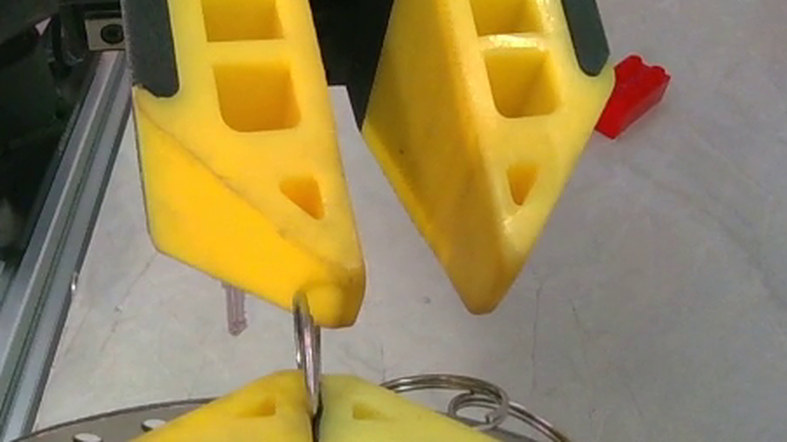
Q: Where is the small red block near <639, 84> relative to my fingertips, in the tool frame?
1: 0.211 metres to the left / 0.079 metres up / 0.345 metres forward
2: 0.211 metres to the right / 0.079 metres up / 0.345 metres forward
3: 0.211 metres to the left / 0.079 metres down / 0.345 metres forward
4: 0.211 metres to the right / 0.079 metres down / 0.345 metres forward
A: 4
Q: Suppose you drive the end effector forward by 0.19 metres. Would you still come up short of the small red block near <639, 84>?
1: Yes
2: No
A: 1
